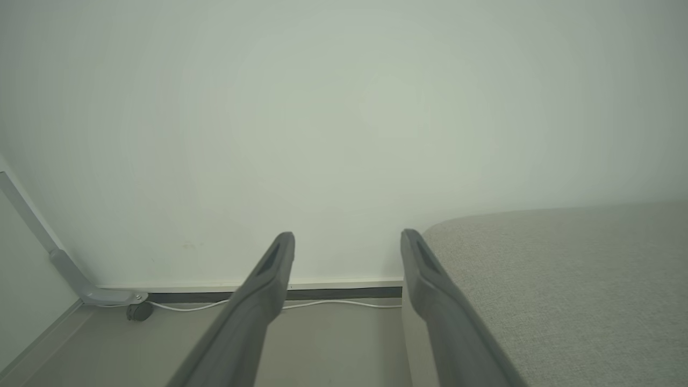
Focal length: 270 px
viewer distance to point (104,350) = 66.5 centimetres
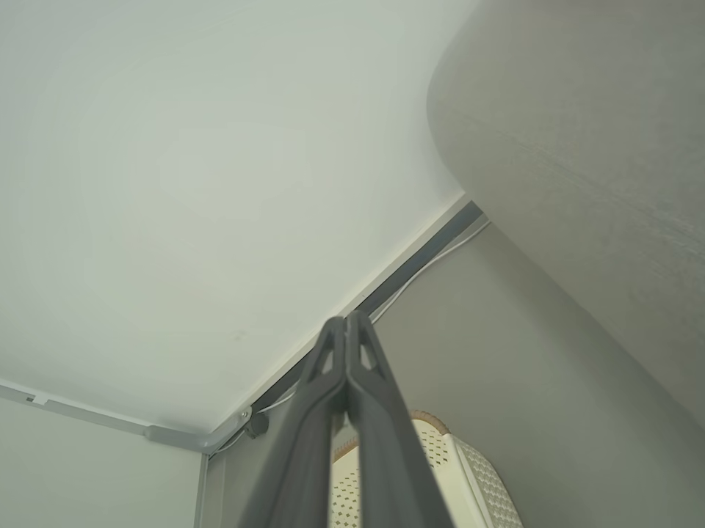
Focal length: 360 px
viewer distance to point (56,181) = 53.1 centimetres
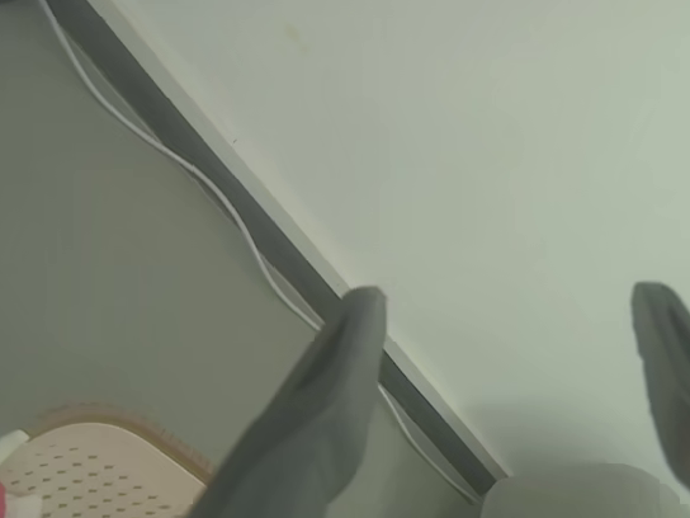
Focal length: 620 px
viewer distance to point (286,26) = 63.8 centimetres
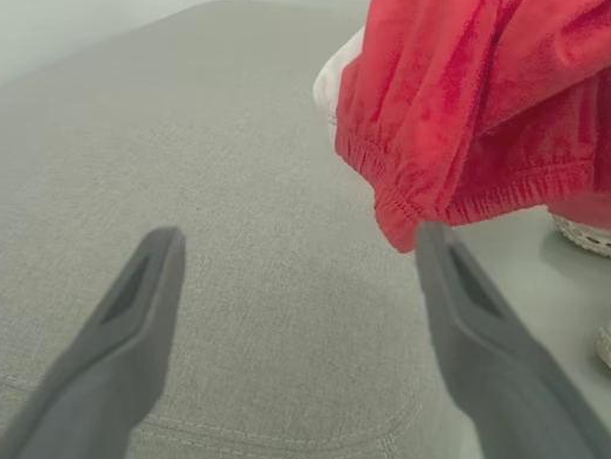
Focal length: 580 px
viewer distance to point (311,257) = 38.6 centimetres
